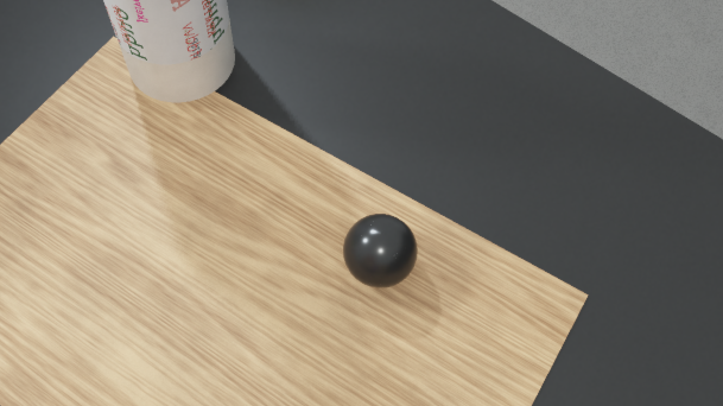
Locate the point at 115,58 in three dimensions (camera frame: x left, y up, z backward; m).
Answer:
(0.176, 0.103, -0.516)

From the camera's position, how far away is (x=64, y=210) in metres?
0.454

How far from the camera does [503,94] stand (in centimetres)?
51.5

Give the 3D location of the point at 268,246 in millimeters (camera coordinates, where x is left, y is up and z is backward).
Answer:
(57, -26, -449)

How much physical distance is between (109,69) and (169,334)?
0.673 feet

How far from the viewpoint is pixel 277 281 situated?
0.437 m

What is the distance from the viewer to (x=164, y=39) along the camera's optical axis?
444mm

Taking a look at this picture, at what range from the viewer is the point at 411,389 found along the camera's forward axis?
410mm

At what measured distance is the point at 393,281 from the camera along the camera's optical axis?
41.6 cm

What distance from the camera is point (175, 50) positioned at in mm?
454

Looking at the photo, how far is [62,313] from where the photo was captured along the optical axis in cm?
42.1

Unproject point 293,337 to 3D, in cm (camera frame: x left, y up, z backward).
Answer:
(3.9, -7.7, -42.1)

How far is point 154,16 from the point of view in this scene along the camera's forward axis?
0.426 metres
